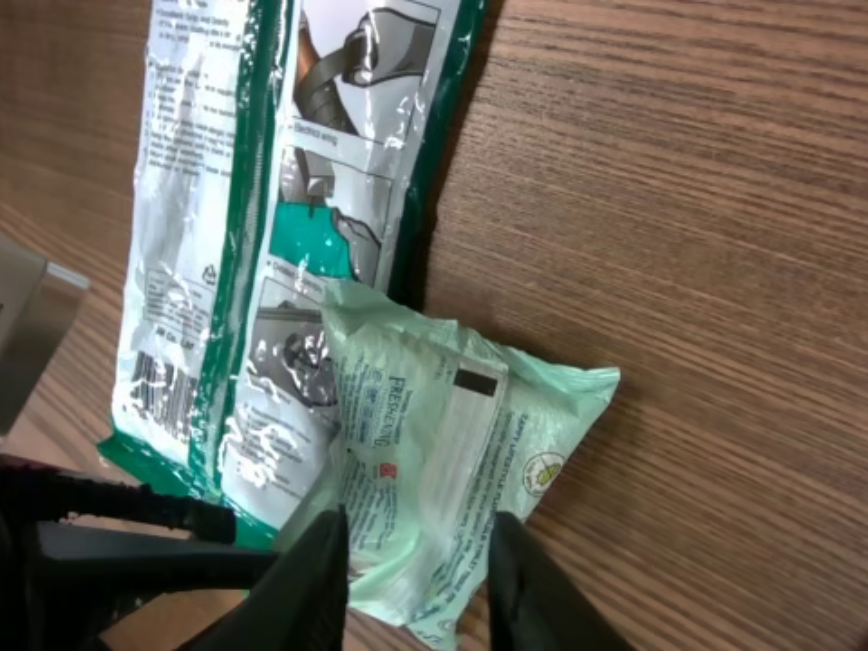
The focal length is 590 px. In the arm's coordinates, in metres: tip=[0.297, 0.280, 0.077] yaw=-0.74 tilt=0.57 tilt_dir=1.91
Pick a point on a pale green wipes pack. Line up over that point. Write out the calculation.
Pale green wipes pack: pixel (469, 416)
Going straight down, the gripper lands at: (536, 430)
Offset right in the image ≈ -0.016 m
Offset up in the image ≈ 0.003 m
Image right, in the arm's axes = (cos(yaw), sin(yaw)) = (cos(-0.74), sin(-0.74)) = (0.738, -0.674)
Image up, in the arm's axes = (-sin(yaw), cos(yaw)) = (0.674, 0.738)
Move = offset right · image right + offset up · image up = -0.016 · (0.738, -0.674) + 0.003 · (0.674, 0.738) = (-0.010, 0.013) m
New position = tip + move = (0.297, 0.280) + (-0.010, 0.013) = (0.287, 0.293) m
Length of the move = √((-0.010)² + 0.013²) = 0.016 m
Already lined up (within 0.02 m)? 0.016 < 0.02, so yes
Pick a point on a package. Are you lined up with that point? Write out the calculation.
Package: pixel (301, 100)
Going straight down, the gripper lands at: (536, 430)
Offset right in the image ≈ -0.086 m
Offset up in the image ≈ 0.090 m
Image right, in the arm's axes = (cos(yaw), sin(yaw)) = (cos(-0.74), sin(-0.74)) = (0.738, -0.674)
Image up, in the arm's axes = (-sin(yaw), cos(yaw)) = (0.674, 0.738)
Move = offset right · image right + offset up · image up = -0.086 · (0.738, -0.674) + 0.090 · (0.674, 0.738) = (-0.003, 0.124) m
New position = tip + move = (0.297, 0.280) + (-0.003, 0.124) = (0.294, 0.404) m
Length of the move = √((-0.003)² + 0.124²) = 0.124 m
Lined up (within 0.02 m)? 0.124 ≥ 0.02, so no
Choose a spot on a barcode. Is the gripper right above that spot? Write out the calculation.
Barcode: pixel (163, 391)
Going straight down, the gripper lands at: (536, 430)
Offset right in the image ≈ -0.166 m
Offset up in the image ≈ -0.019 m (measured parallel to the ground, though from here the point appears above the landing spot)
Image right, in the arm's axes = (cos(yaw), sin(yaw)) = (cos(-0.74), sin(-0.74)) = (0.738, -0.674)
Image up, in the arm's axes = (-sin(yaw), cos(yaw)) = (0.674, 0.738)
Move = offset right · image right + offset up · image up = -0.166 · (0.738, -0.674) + (-0.019) · (0.674, 0.738) = (-0.135, 0.098) m
New position = tip + move = (0.297, 0.280) + (-0.135, 0.098) = (0.162, 0.378) m
Length of the move = √((-0.135)² + 0.098²) = 0.167 m
Lined up (within 0.02 m)? 0.167 ≥ 0.02, so no
